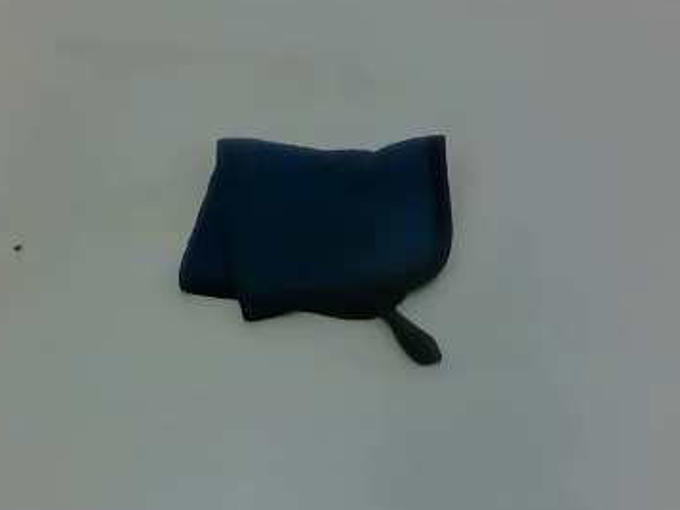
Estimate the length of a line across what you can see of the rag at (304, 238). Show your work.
Real size: about 13.0 cm
Edges: (193, 228), (451, 252)
Size in pixels = sqrt((451 - 193)^2 + (252 - 228)^2) = 259 px
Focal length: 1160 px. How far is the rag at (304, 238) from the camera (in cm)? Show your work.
Distance = focal length * real size / size in pixels = 1160 * 13.0 / 259 = 58.2 cm
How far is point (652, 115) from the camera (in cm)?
63.5
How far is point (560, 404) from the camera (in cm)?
53.6
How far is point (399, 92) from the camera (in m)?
0.657
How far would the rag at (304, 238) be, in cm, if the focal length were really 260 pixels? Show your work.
Distance = focal length * real size / size in pixels = 260 * 13.0 / 259 = 13.1 cm
